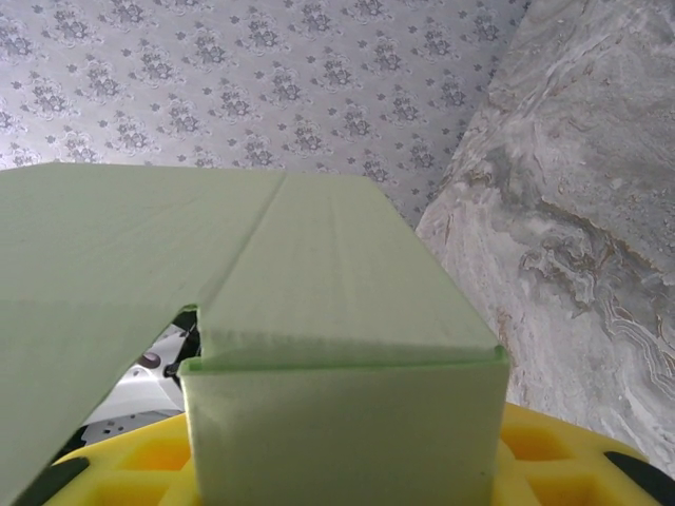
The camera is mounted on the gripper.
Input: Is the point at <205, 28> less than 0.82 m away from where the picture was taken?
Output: yes
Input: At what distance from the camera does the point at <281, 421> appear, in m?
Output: 0.051 m
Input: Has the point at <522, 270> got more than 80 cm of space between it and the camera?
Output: no
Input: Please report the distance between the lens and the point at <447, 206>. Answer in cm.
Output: 61.7 cm
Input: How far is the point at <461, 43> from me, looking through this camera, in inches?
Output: 26.8 in
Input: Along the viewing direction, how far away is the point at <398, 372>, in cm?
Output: 5.0 cm
